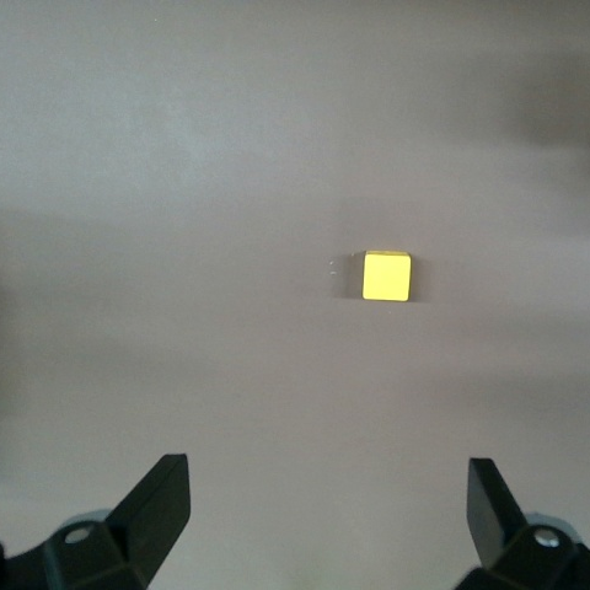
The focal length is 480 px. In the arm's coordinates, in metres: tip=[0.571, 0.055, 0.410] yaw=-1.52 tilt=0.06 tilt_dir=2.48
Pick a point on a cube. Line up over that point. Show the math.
Cube: pixel (386, 278)
Spot straight below the gripper: (365, 291)
Gap right in the image ≈ 0.024 m
Gap up in the image ≈ 0.024 m
Image right, in the arm's axes = (cos(yaw), sin(yaw)) = (cos(-1.52), sin(-1.52)) = (0.051, -0.999)
Image up, in the arm's axes = (-sin(yaw), cos(yaw)) = (0.999, 0.051)
Move = gap right × image right + gap up × image up = 0.024 × (0.051, -0.999) + 0.024 × (0.999, 0.051) = (0.025, -0.023) m
Goal = tip + move = (0.571, 0.055) + (0.025, -0.023) = (0.596, 0.032) m
Distance to move = √(0.025² + (-0.023)²) = 0.034 m
Lined up already (within 0.02 m)? 0.034 ≥ 0.02, so no
